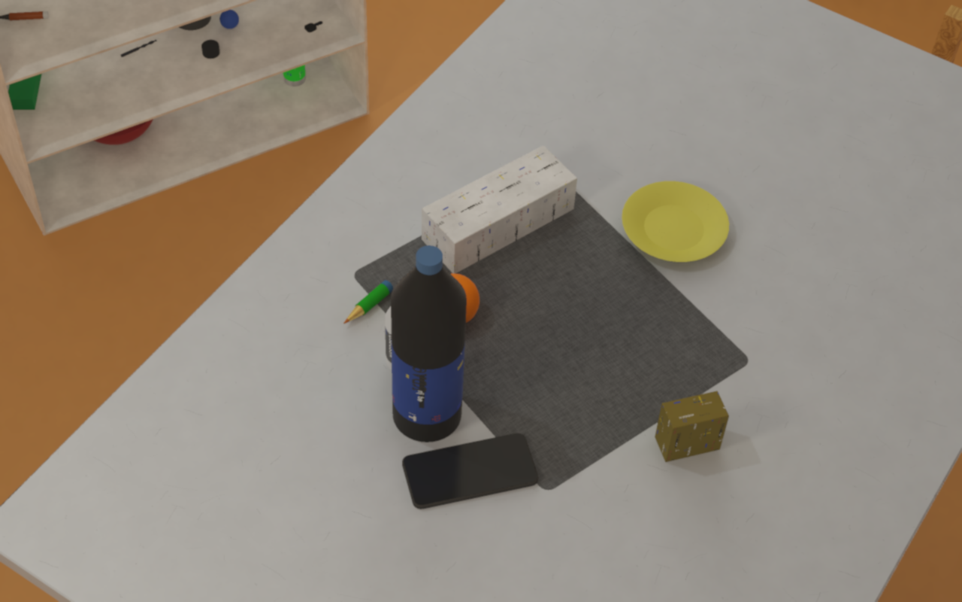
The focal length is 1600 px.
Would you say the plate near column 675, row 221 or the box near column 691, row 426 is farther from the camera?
The plate
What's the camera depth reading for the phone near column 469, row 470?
1.97 m
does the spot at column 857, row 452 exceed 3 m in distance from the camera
Nope
